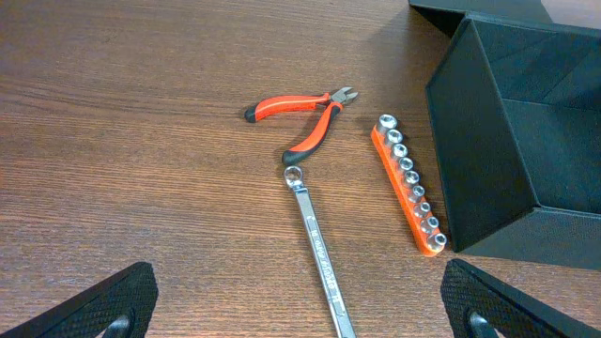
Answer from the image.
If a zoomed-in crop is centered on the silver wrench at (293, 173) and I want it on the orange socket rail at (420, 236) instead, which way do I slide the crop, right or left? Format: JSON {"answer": "right"}
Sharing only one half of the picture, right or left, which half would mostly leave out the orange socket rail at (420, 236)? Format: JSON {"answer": "left"}
